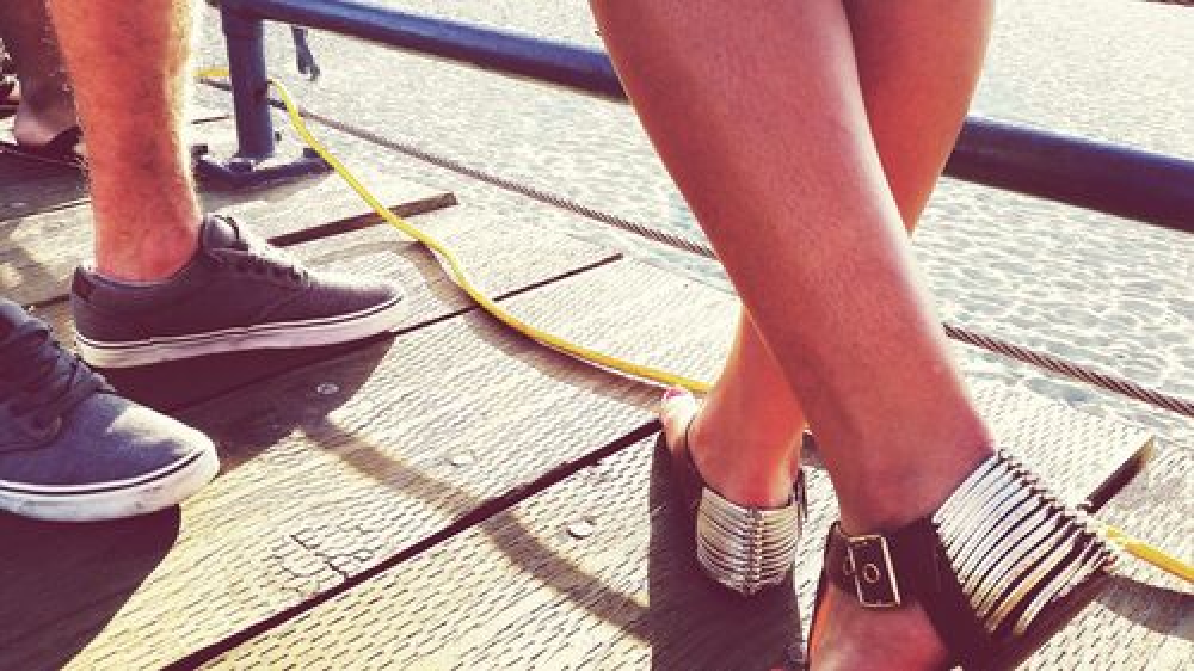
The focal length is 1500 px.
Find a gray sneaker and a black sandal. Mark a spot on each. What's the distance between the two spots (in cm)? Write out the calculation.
Gray sneaker: pixel (225, 304), depth ≈ 127.9 cm
Black sandal: pixel (980, 567), depth ≈ 79.7 cm
Offset in the image plane ≈ 54.1 cm
Depth offset = 127.9 - 79.7 = 48.2 cm
Distance = sqrt(offset in the image plane^2 + depth offset^2) = sqrt(54.1^2 + 48.2^2) = 72.5 cm
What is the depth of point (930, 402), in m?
0.80
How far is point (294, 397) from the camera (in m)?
1.26
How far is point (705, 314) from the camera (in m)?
1.49
